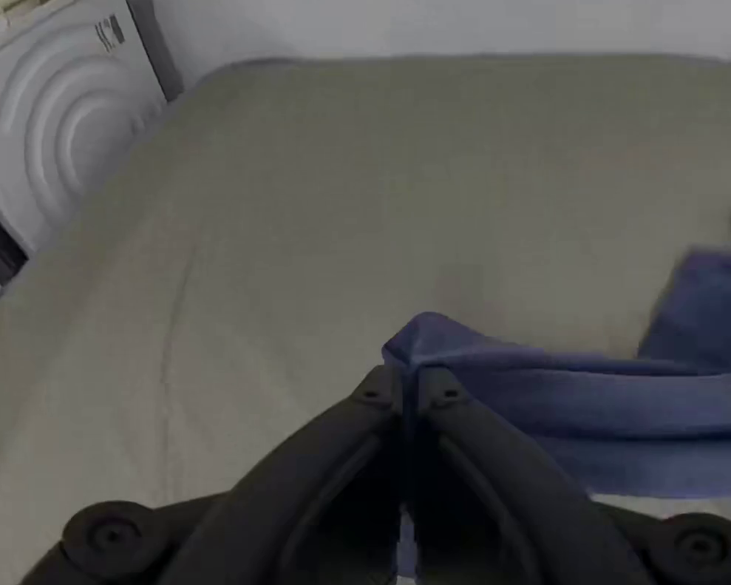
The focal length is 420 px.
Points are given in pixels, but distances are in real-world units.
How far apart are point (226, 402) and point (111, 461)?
0.136m

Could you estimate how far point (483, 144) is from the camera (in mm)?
513

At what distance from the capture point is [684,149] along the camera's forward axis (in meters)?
0.428

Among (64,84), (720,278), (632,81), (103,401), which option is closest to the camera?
(720,278)

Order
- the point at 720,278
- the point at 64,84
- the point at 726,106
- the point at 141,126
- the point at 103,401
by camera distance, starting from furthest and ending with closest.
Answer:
1. the point at 141,126
2. the point at 64,84
3. the point at 726,106
4. the point at 103,401
5. the point at 720,278

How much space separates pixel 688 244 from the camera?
1.126 feet

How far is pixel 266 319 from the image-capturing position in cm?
40.7

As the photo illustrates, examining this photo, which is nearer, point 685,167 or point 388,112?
point 685,167

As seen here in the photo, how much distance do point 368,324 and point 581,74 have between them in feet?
1.965

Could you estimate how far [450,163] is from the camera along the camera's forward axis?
0.500 meters

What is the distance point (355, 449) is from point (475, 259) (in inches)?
13.35

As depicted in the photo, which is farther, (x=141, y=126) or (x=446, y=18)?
(x=141, y=126)

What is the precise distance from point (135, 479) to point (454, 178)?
1.530 feet

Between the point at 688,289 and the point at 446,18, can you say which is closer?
the point at 688,289

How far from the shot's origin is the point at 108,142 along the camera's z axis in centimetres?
82.2

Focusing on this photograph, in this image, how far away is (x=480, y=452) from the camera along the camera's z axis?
0.079 metres

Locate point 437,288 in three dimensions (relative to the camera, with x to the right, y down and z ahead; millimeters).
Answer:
(66, -3, 387)

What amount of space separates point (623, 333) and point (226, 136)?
650 mm

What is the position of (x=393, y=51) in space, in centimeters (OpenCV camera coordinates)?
(5.5, -54.3, 83.9)

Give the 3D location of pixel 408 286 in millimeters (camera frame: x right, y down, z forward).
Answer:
(40, -5, 397)

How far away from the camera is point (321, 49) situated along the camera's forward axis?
880 millimetres

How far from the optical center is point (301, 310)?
0.405m

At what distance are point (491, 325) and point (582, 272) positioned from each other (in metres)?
0.104
